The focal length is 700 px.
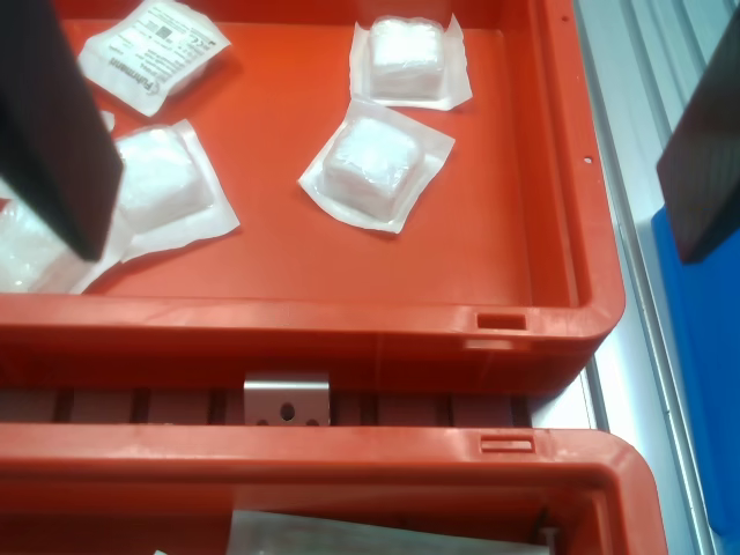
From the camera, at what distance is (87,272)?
0.392 meters

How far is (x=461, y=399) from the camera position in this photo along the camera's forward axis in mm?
374

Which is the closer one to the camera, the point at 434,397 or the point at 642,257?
the point at 434,397

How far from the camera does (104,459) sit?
27.8 cm

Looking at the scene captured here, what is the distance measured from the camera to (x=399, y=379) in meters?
0.353

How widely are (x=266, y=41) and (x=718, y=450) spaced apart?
382 mm

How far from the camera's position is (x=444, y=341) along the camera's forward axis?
1.029 feet

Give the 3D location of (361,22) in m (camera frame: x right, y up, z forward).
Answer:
(-0.007, 0.177, 0.506)

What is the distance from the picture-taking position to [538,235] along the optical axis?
39.9 cm

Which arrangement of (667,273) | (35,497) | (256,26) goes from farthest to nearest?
(256,26)
(667,273)
(35,497)

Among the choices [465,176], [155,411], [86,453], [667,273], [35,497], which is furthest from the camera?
[465,176]

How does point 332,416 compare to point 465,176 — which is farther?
point 465,176

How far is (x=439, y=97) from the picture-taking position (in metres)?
0.473

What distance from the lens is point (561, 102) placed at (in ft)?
1.238

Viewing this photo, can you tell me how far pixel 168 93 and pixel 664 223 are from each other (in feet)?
1.029

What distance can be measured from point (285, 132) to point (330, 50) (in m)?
0.080

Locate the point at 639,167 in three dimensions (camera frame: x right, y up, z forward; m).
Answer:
(0.173, 0.066, 0.457)

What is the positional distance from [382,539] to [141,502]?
0.365ft

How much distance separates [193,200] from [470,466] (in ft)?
0.757

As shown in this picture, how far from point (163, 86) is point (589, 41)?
30.0cm

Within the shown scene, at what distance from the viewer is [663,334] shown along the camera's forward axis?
39.8 centimetres

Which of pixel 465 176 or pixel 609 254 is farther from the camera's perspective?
pixel 465 176

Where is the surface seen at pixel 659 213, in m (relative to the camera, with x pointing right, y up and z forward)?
(0.174, 0.034, 0.427)
